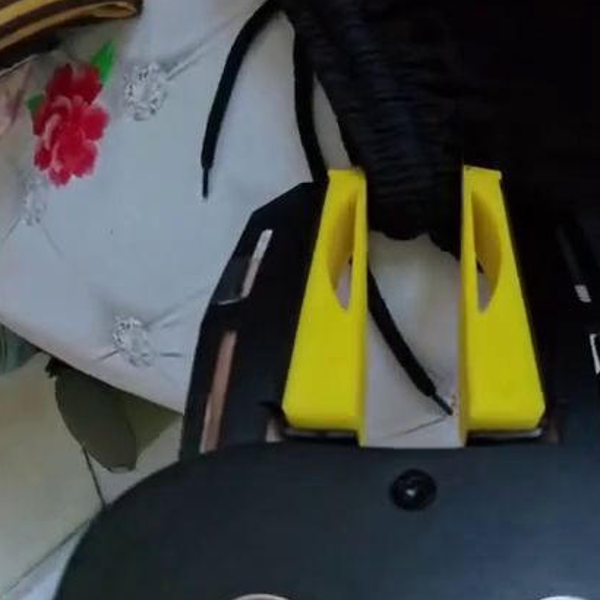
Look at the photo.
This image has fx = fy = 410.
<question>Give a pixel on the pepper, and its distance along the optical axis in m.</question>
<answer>I don't see the pepper anywhere in the frame.</answer>
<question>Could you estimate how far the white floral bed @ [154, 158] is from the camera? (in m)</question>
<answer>The z-distance from the camera to the white floral bed @ [154, 158] is 0.228 m.</answer>
